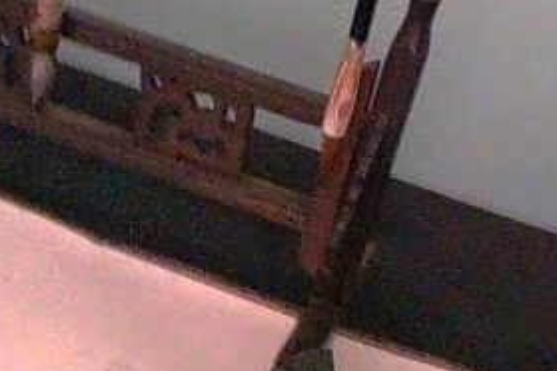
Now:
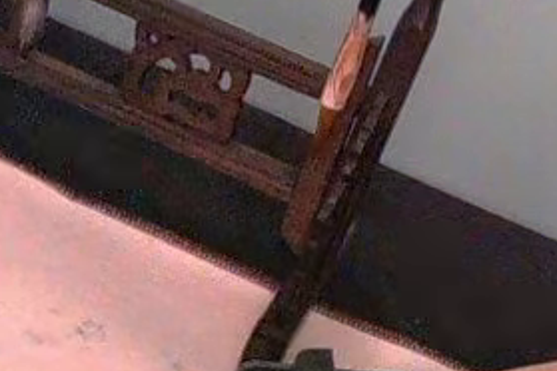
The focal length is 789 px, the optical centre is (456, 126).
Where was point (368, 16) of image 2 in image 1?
[360, 42]
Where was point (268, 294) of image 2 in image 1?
[290, 321]
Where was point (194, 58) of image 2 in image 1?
[199, 98]
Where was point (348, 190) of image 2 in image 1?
[358, 214]
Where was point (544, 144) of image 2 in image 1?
out of view
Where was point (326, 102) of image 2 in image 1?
[327, 130]
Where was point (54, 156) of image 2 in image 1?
[78, 202]
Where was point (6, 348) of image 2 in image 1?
out of view
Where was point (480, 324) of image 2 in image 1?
[506, 334]
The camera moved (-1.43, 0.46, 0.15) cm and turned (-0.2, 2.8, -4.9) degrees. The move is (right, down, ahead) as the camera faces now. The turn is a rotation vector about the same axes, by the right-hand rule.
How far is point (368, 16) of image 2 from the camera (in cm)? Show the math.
Same point in image 1: (360, 42)
Lens distortion: small
Corrected for the turn = (360, 42) rotated by (0.2, -2.8, 4.9) degrees = (328, 29)
Shift in x = 328 - 368 = -40 px
Pixels from centre = 328 - 456 = -128 px
Depth = (focal length * move right - pixels from centre * move ahead) / shift = (789 * (-1.43) - (-128) * 0.15) / (-40) = (-1128.27 - (-19.2)) / (-40) = -1109.07 / (-40) = 27.7 cm
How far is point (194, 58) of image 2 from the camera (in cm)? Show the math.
Same point in image 1: (199, 98)
Lens distortion: small
Corrected for the turn = (199, 98) rotated by (0.2, -2.8, 4.9) degrees = (159, 71)
Shift in x = 159 - 194 = -35 px
Pixels from centre = 159 - 456 = -297 px
Depth = (focal length * move right - pixels from centre * move ahead) / shift = (789 * (-1.43) - (-297) * 0.15) / (-35) = (-1128.27 - (-44.55)) / (-35) = -1083.72 / (-35) = 31.0 cm
